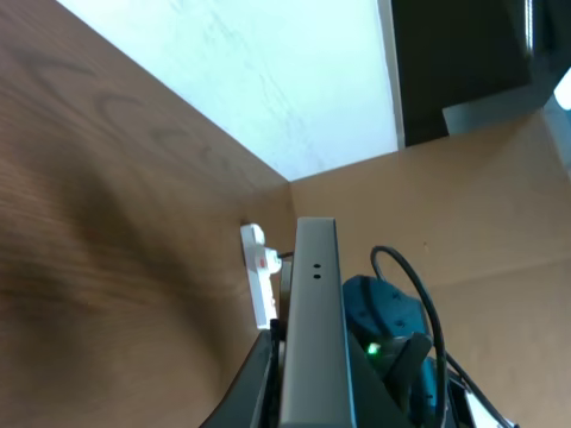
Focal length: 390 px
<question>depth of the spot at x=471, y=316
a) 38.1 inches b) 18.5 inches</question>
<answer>a</answer>
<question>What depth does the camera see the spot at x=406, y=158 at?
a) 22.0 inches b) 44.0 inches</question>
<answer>b</answer>
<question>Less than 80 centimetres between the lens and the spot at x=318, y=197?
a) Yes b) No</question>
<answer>b</answer>
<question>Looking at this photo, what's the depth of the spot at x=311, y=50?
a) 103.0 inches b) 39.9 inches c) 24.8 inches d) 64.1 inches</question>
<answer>c</answer>
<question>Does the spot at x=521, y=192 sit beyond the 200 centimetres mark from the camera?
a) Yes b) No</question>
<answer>b</answer>
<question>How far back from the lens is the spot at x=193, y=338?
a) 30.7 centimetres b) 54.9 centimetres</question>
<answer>b</answer>
